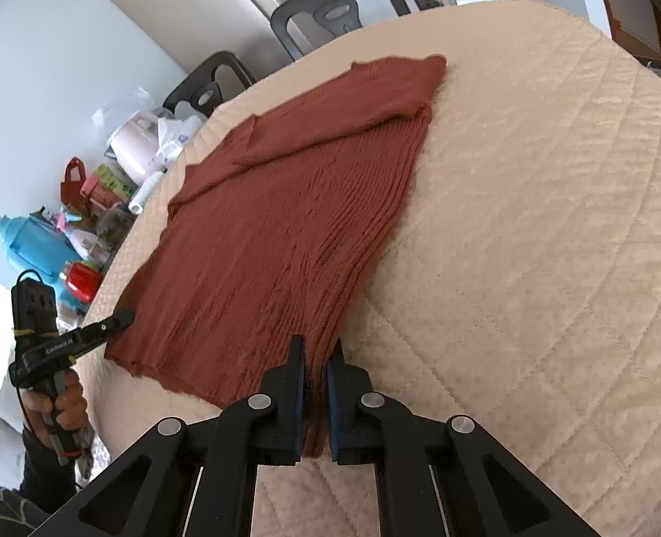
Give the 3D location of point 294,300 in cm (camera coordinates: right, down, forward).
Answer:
(-1.9, 1.7, 15.1)

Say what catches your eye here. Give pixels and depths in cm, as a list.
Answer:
- cream cover [550,238]: 10.0 cm
- pink kettle [137,146]: 63.9 cm

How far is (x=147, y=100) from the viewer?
2.640ft

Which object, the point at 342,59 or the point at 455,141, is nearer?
the point at 455,141

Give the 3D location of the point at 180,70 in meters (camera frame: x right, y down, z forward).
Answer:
(-0.714, -0.980, 1.045)

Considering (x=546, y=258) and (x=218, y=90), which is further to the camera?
(x=218, y=90)

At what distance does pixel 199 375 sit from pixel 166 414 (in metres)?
0.050

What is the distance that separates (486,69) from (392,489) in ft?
0.958

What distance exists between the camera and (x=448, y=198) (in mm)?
143

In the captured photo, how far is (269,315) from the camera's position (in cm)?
15.5

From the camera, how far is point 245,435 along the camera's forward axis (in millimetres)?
62

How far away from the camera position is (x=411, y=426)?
0.218 ft

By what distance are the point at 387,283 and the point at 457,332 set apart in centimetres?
4.3

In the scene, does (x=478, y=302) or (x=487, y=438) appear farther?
(x=478, y=302)

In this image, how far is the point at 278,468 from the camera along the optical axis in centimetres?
10.9

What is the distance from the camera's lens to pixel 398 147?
177 mm

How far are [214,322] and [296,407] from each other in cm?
12.1

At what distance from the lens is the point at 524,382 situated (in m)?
0.080
